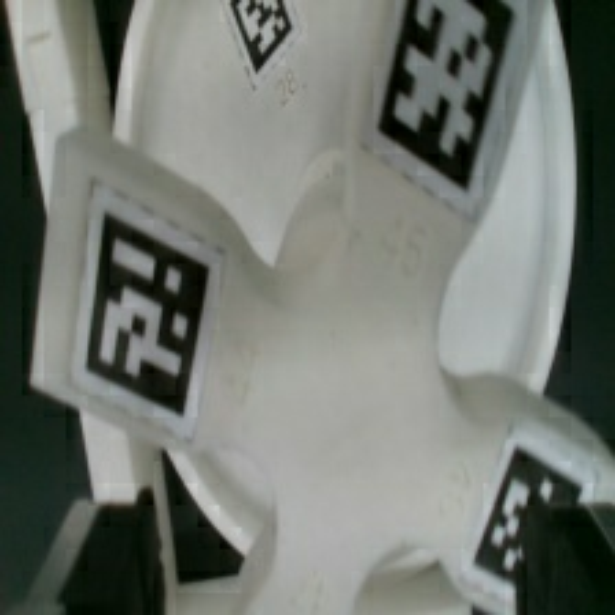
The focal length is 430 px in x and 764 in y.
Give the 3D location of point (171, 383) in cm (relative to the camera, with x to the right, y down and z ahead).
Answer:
(-2.8, 0.9, 8.8)

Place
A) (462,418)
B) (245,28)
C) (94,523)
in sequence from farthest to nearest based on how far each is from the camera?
(245,28), (462,418), (94,523)

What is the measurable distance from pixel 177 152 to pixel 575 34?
0.18 meters

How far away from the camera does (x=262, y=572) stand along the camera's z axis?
0.328 feet

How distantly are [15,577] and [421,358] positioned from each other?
0.863ft

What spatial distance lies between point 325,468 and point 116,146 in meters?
0.06

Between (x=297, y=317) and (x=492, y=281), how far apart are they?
0.15 metres

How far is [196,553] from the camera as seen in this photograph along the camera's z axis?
0.24 metres

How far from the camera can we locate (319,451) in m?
0.09

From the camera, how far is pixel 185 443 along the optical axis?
0.297ft

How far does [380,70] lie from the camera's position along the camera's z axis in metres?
0.08

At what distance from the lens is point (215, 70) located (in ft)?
0.65

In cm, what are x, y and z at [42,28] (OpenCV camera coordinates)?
(-11.0, -6.3, 17.7)

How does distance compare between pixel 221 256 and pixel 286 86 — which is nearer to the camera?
pixel 221 256

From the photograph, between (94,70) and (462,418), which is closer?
(462,418)

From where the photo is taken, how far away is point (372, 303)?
8.7 centimetres

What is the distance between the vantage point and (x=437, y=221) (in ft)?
0.28

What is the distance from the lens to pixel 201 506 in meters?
0.23

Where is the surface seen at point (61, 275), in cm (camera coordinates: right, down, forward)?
(-4.8, -0.3, 8.3)

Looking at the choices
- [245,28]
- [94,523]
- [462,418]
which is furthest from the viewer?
[245,28]

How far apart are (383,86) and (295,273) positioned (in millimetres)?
28

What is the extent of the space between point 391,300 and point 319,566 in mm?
39

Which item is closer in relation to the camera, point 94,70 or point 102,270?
point 102,270
